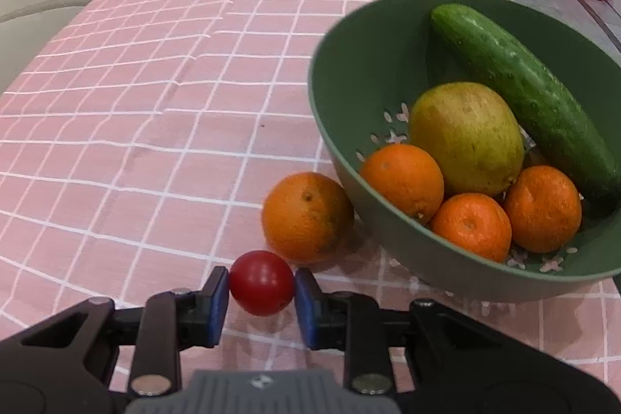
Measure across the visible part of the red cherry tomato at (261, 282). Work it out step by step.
True size ~ 2.7 cm
Edge pixels: (261, 250), (261, 316)
Size in pixels = 316 - 250 = 66 px
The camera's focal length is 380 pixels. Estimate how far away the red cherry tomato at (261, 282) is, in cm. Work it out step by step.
Distance = focal length * true size / size in pixels = 380 * 2.7 / 66 = 15.5 cm
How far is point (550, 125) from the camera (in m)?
0.152
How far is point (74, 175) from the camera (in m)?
0.274
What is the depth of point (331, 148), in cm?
13.4
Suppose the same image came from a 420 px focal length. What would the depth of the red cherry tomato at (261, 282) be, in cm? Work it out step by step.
Distance = focal length * true size / size in pixels = 420 * 2.7 / 66 = 17.2 cm
